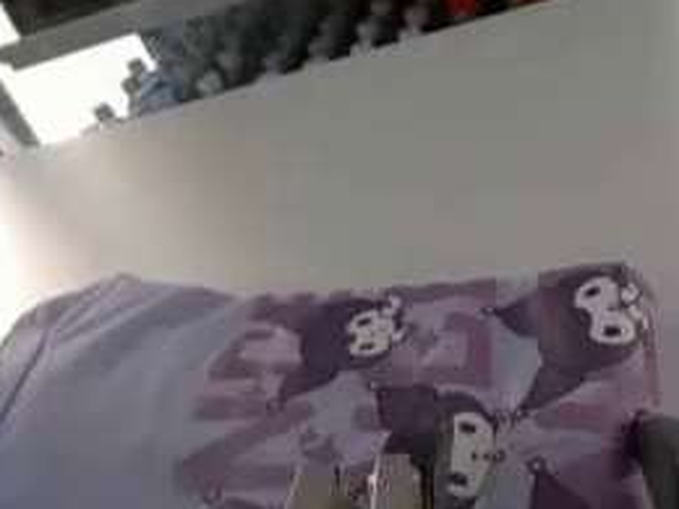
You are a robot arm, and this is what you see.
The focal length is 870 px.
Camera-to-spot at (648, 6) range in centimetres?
42.0 centimetres
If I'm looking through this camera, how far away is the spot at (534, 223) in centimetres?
33.1 centimetres
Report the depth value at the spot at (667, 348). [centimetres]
25.3 centimetres
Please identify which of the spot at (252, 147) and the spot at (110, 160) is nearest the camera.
the spot at (252, 147)
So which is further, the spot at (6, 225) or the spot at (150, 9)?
the spot at (150, 9)
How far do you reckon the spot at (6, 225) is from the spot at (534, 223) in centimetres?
34.8 centimetres
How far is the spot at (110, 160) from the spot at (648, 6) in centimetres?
33.3 centimetres
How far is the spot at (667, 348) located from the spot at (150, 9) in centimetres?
101.0 centimetres
